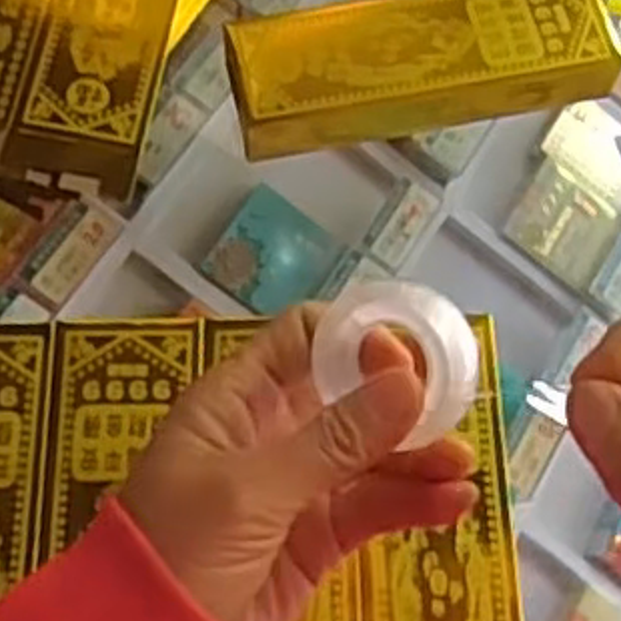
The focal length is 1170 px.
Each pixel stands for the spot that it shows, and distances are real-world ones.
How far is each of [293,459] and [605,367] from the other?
0.293ft

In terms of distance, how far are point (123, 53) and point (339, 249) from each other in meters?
0.173

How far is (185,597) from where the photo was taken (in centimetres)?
32.0

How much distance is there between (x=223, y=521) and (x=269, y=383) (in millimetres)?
54

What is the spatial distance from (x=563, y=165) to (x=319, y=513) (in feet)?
1.436

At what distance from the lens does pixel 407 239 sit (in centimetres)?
68.1

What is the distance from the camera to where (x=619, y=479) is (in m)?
0.302

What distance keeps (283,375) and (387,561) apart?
5.97 inches

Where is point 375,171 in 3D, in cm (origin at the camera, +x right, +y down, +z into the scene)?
(3.9, -8.2, 68.6)

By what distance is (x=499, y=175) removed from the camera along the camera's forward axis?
0.731 metres

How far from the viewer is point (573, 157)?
0.745m

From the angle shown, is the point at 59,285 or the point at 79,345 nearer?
the point at 79,345

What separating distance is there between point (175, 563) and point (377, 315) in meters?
0.089

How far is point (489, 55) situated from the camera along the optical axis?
1.890 ft

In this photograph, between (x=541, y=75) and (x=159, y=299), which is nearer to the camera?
(x=541, y=75)

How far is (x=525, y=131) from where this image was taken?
738 millimetres

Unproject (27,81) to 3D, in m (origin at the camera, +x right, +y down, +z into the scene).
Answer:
(-0.139, -0.112, 0.567)

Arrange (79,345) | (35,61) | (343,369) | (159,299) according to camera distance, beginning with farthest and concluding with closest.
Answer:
(159,299), (35,61), (79,345), (343,369)

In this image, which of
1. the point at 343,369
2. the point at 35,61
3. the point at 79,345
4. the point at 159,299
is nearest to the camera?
the point at 343,369

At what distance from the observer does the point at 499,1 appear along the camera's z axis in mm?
589

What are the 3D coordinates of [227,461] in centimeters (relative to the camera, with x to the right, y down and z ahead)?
(-2.3, 4.1, 32.9)

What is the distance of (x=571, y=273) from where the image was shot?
2.360 feet
